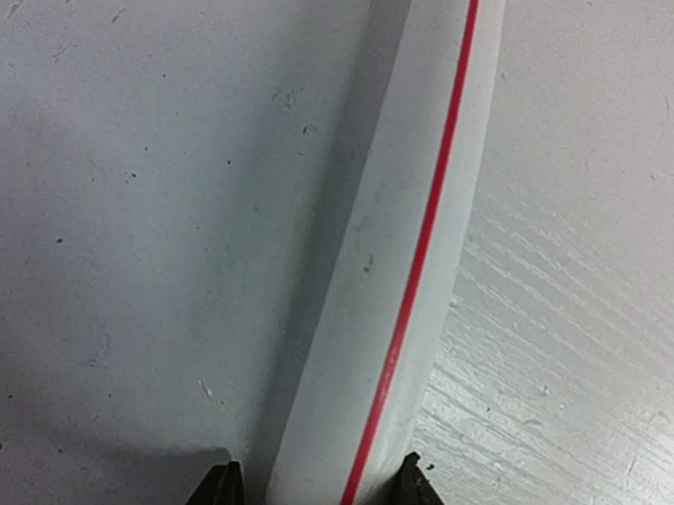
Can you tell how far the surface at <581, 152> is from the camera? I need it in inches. It's roughly 5.1 in from the lens.
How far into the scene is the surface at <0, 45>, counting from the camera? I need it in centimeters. 9.7 cm or so.
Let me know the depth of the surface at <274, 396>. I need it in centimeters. Roughly 10.1 cm from the viewpoint.
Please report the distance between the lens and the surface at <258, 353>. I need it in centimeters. I'd estimate 10.2 cm.
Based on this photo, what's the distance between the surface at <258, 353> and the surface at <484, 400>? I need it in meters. 0.058 m or so.
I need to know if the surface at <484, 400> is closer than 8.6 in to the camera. yes
